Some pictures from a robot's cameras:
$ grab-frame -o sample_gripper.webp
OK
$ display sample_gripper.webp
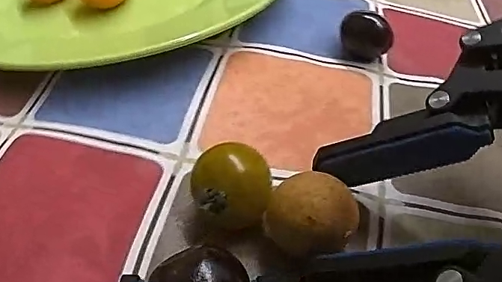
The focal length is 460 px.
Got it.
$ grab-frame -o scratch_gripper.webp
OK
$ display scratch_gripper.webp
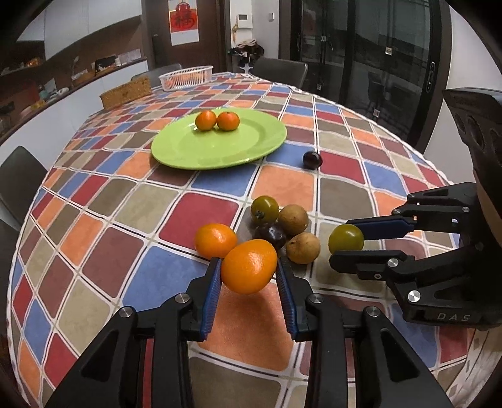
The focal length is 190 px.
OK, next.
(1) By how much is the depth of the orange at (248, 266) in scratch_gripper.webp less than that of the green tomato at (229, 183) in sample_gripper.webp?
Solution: 1.3 inches
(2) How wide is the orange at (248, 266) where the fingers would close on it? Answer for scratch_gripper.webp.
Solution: 1.5 inches
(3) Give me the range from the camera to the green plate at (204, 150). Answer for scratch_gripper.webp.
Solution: 10.8 inches
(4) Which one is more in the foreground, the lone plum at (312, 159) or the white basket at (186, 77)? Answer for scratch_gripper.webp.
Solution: The lone plum
